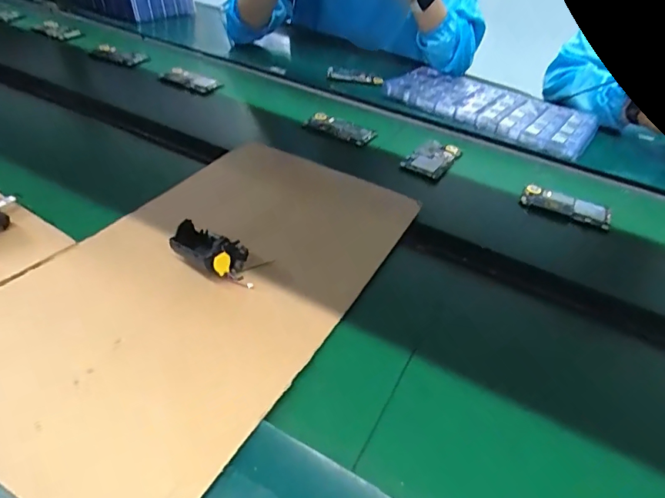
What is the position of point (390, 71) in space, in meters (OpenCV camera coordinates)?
(0.134, -0.410, 1.061)

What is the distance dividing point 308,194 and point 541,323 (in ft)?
1.035

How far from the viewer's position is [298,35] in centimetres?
115.4

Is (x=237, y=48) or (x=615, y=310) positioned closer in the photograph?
(x=615, y=310)

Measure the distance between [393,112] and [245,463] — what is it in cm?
68.0

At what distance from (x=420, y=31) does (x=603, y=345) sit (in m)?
0.714

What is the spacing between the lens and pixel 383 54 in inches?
40.91

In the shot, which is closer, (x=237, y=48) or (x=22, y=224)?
(x=22, y=224)

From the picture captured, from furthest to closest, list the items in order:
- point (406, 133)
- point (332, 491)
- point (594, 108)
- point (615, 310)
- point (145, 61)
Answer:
point (145, 61), point (594, 108), point (406, 133), point (615, 310), point (332, 491)

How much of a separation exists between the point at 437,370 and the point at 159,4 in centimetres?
104.6

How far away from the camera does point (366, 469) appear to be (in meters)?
0.371

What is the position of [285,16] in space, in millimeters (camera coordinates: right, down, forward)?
(-106, -529, 1047)

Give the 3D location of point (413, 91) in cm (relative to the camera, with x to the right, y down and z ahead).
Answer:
(15.9, -30.8, 90.1)

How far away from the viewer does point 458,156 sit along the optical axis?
757 mm

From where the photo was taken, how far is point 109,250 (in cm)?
51.5

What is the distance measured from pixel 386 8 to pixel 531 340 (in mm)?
795

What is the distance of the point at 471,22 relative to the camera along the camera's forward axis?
0.979 meters

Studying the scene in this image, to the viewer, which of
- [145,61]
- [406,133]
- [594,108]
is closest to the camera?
[406,133]

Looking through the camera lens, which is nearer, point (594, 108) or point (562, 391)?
point (562, 391)

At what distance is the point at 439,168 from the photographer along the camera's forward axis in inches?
28.44

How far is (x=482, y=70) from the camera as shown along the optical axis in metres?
1.991

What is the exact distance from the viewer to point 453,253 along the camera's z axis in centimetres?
56.4

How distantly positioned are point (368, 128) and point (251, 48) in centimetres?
45.1
